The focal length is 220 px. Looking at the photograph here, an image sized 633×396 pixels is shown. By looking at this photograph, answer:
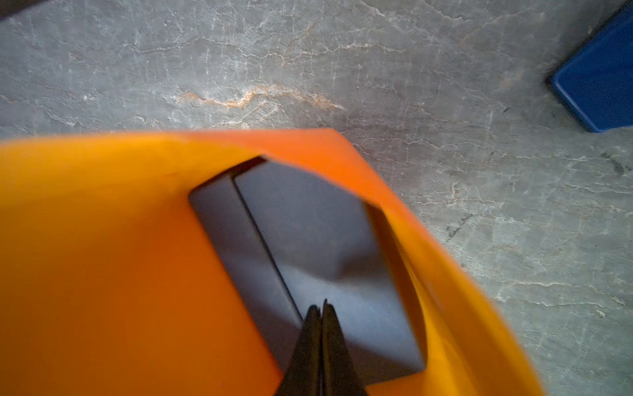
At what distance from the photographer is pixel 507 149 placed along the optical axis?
0.203 meters

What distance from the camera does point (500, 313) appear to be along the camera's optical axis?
0.238 m

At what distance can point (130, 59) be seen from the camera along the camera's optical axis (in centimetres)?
23.5

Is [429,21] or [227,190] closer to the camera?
[227,190]

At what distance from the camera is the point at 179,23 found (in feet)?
0.720

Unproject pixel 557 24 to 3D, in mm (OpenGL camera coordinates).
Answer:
(191, 125, -178)

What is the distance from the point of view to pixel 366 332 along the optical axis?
0.120 meters

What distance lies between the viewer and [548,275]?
223mm

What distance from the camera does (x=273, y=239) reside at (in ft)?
0.372

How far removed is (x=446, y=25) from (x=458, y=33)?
0.012 meters

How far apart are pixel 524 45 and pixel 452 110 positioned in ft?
0.227

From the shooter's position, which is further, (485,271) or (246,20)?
(485,271)

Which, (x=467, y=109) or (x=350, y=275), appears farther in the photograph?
(x=467, y=109)

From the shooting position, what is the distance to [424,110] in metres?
0.206

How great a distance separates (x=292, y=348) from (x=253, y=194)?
86mm

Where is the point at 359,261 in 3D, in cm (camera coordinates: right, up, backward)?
(2.0, -3.3, -11.2)

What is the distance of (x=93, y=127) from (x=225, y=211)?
27.2 centimetres
